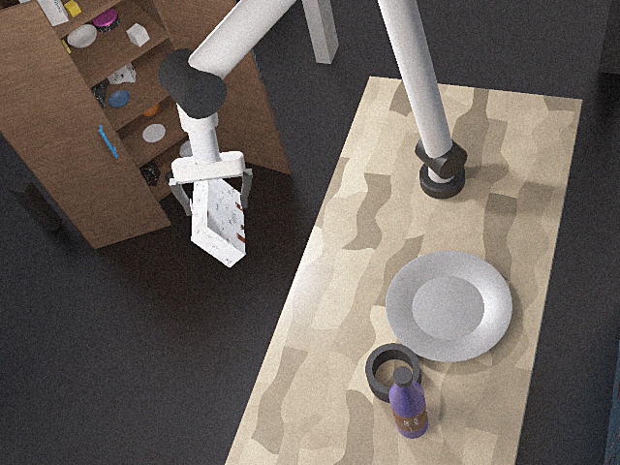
Can you tell how far the box at (218, 221) is from the camera?
1: 0.61 m 2: 1.24 m

2

Can you tell how far the bottle at (408, 404) is from the camera?
1: 2.70 m 2: 1.25 m

2

Can you tell how far the plate at (449, 306) is from the camera?
1: 1.50 m 2: 2.61 m

1

Can you tell how far the point at (434, 294) is from the camera?
1: 6.96 m 2: 3.25 m 3: 1.52 m

3

Can you tell how far the point at (618, 119) is from the camera?
1: 2.73 m 2: 3.97 m

1

Can you tell how far the point at (472, 267) is from the camera?
1: 0.49 m 2: 1.53 m 3: 0.86 m

2

